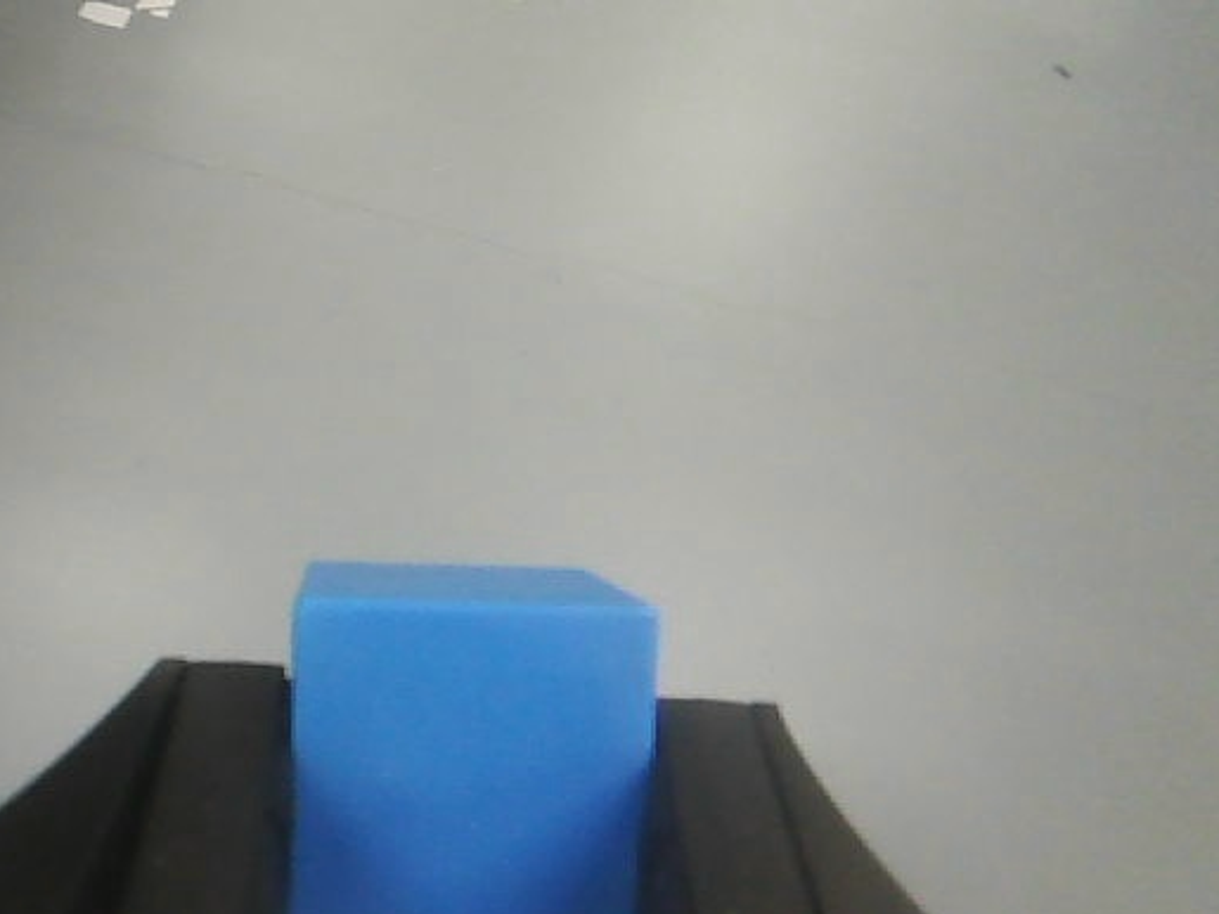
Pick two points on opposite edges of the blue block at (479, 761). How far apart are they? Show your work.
Real span ≈ 3.2 cm
Endpoints: (298, 760), (650, 763)
Span in the image = √((650 - 298)² + (763 - 760)²) = 352 px
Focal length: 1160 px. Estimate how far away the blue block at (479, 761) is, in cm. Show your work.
Distance = focal length × real span / span in the image = 1160 × 3.2 / 352 = 10.5 cm
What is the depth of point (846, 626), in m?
1.300
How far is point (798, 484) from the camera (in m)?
1.309
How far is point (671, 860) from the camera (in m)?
0.094
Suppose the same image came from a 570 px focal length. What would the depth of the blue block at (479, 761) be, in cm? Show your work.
Distance = focal length × real span / span in the image = 570 × 3.2 / 352 = 5.2 cm
